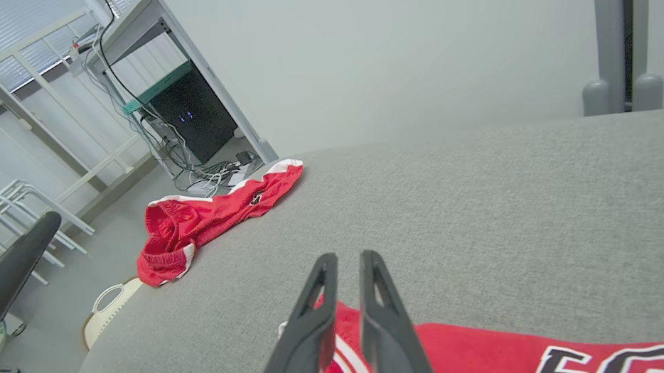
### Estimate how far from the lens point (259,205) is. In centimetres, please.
48.4 cm.

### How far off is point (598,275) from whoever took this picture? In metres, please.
0.193 m.

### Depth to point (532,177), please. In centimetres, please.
29.0 cm.

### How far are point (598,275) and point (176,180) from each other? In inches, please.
90.4 in.

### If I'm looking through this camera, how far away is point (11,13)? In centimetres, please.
230.9 cm.

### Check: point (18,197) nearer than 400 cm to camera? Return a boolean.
True

